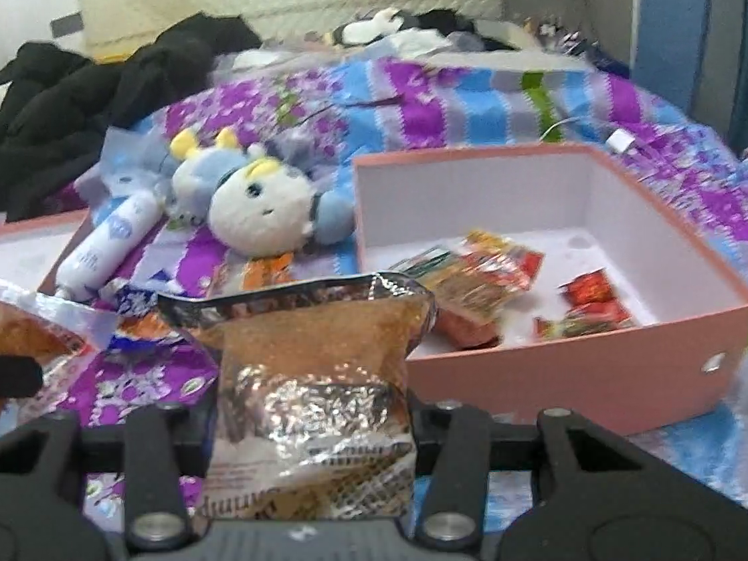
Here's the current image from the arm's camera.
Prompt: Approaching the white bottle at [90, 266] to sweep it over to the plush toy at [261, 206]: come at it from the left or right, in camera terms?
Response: left

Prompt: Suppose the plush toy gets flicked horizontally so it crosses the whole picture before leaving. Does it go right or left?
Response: right

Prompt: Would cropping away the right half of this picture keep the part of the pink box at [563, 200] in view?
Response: no

